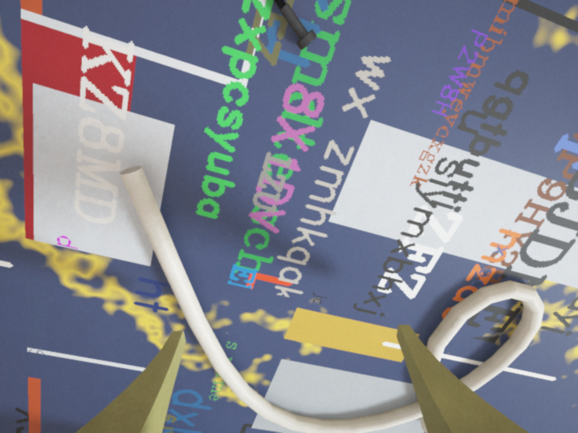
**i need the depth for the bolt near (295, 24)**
It's 9.5 centimeters away.

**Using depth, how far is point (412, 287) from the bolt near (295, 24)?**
My estimate is 10.6 centimeters.

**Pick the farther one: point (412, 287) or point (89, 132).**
Point (412, 287) is the more distant one.

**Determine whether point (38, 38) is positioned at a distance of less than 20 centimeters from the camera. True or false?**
true

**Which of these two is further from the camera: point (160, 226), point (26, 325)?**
Point (26, 325) is more distant.

